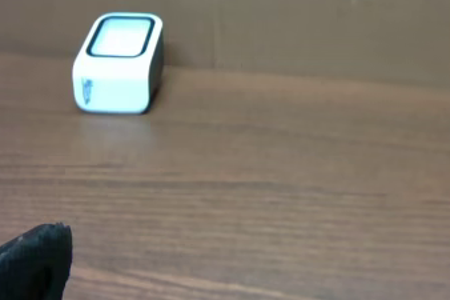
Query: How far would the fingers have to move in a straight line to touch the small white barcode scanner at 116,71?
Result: 441 mm
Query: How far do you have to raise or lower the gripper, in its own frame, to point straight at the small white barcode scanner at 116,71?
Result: 114 mm down
